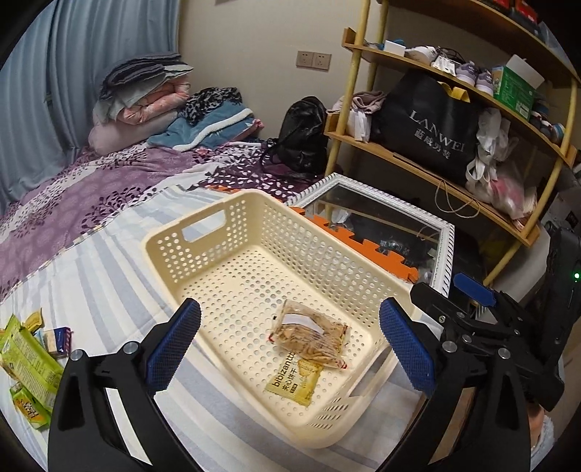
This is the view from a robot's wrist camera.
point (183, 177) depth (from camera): 746 mm
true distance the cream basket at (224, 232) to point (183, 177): 553 mm
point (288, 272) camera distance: 354 mm
